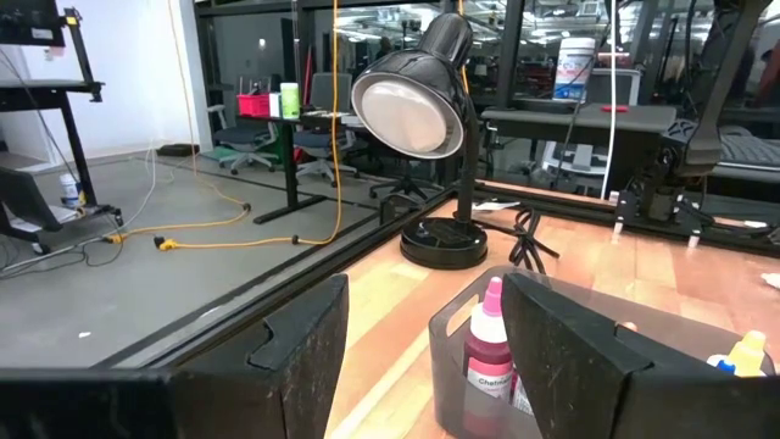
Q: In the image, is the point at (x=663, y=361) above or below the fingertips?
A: below
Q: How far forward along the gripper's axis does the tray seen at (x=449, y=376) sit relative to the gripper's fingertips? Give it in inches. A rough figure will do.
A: 5 in
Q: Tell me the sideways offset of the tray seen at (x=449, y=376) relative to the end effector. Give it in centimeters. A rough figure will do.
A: 3 cm right
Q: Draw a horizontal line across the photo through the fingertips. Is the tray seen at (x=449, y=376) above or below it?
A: below
